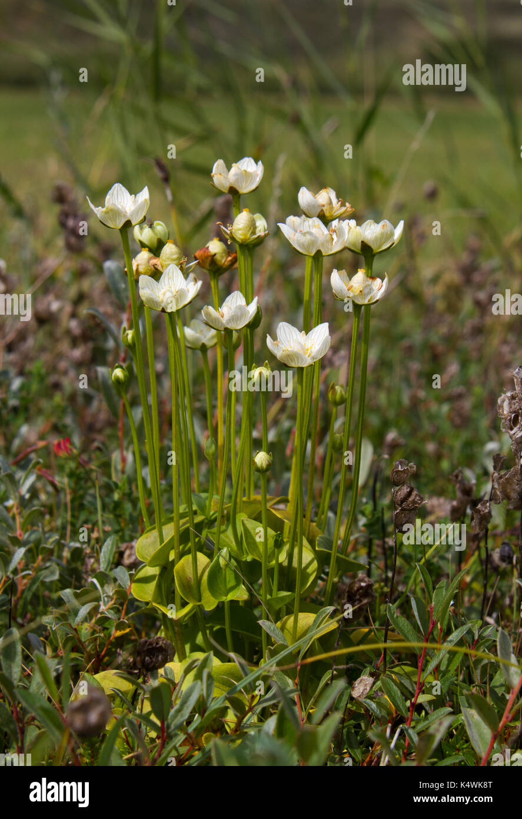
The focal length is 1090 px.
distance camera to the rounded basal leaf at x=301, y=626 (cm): 42.5
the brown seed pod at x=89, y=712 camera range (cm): 33.6
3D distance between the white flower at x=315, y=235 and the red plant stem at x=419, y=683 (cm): 17.5
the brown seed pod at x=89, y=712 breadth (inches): 0.6
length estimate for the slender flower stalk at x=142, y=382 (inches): 4.9
